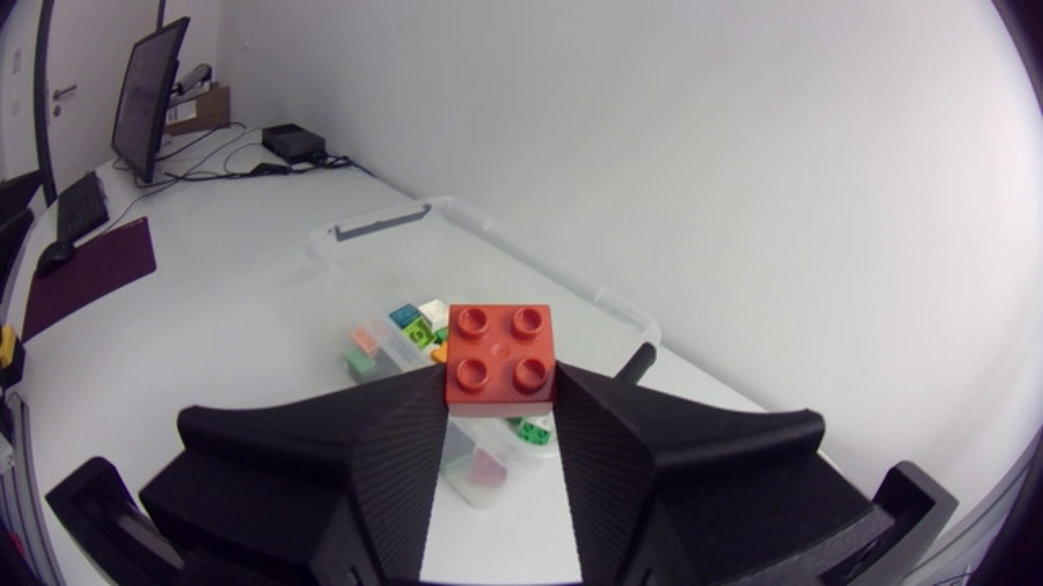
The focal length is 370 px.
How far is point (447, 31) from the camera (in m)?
0.603
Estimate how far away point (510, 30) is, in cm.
53.3
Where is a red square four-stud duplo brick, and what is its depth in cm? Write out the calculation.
Location: (499, 358)
Endpoints: (500, 305), (500, 417)
Size in pixels = 417 − 305 = 112 px
Actual size ≈ 3.2 cm
Distance = focal length × actual size / size in pixels = 370 × 3.2 / 112 = 10.6 cm
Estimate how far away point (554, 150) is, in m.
0.580
